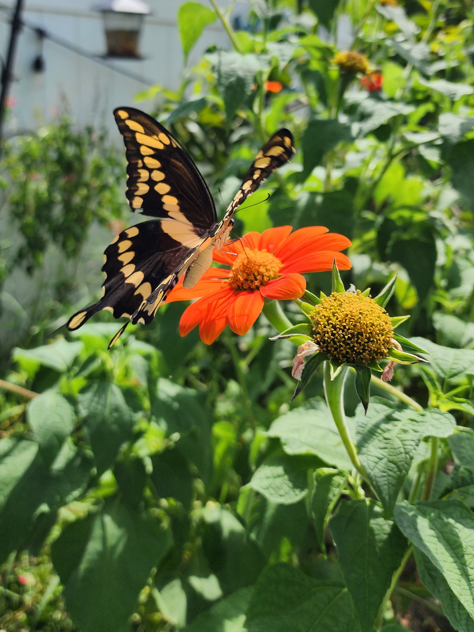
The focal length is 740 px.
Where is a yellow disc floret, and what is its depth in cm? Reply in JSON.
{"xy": [352, 329], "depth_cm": 20.0}
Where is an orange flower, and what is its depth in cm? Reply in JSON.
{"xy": [257, 276], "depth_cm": 24.2}
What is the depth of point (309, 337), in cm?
20.6
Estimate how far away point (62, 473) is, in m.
0.298
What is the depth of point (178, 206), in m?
0.293
